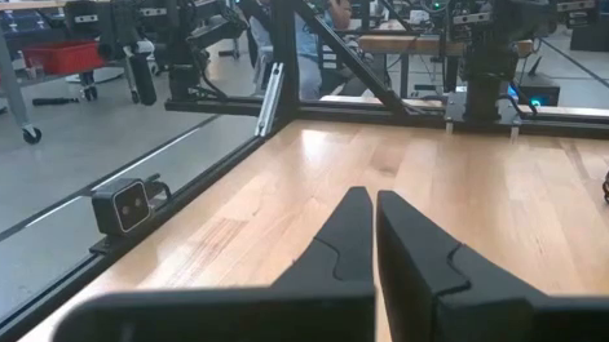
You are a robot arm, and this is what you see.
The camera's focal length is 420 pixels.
Operator: In this picture, how far from the camera is the point at (591, 111)?
A: 1.42 metres
B: 0.74 metres
Robot: B
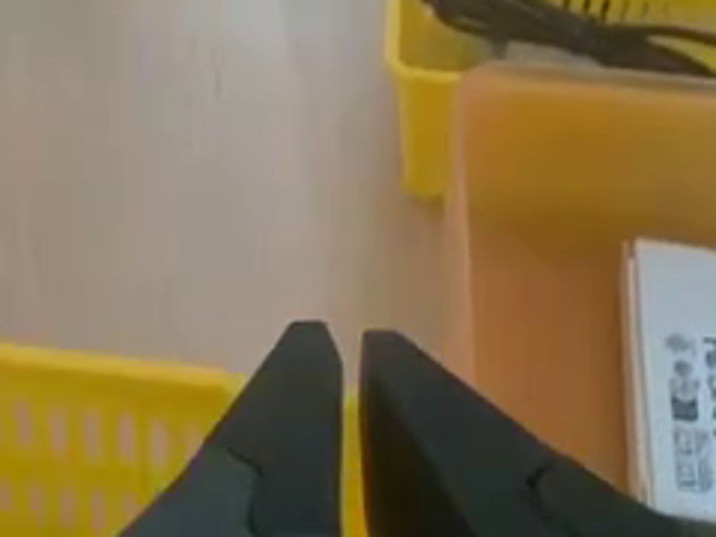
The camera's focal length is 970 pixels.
Operator: In this picture, how far from the camera is the point at (222, 365)?
A: 0.54 metres
B: 0.26 metres
Robot: B
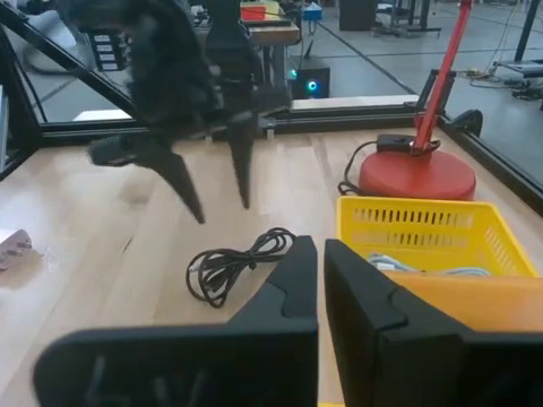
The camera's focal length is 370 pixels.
Operator: In this picture, how far from the camera is the point at (372, 380)?
A: 0.06 metres
B: 0.11 metres
C: 0.04 metres
Robot: A
